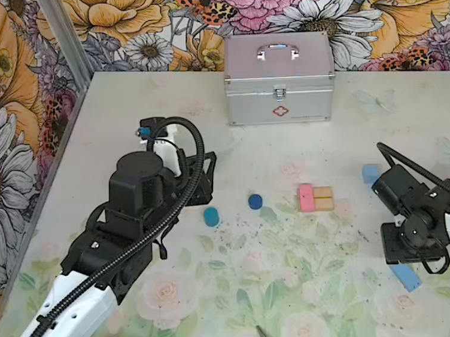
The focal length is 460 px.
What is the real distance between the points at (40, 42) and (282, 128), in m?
0.591
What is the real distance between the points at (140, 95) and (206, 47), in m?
0.215
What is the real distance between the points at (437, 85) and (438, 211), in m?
0.696
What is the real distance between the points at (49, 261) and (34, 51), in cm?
45.7
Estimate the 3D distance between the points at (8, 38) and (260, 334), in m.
0.767
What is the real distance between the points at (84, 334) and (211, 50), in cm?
82.2
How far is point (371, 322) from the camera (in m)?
0.834
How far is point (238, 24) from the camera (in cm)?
114.3
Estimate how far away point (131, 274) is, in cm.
54.1
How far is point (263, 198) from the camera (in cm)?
98.2
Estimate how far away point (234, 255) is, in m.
0.914
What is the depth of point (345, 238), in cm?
93.7
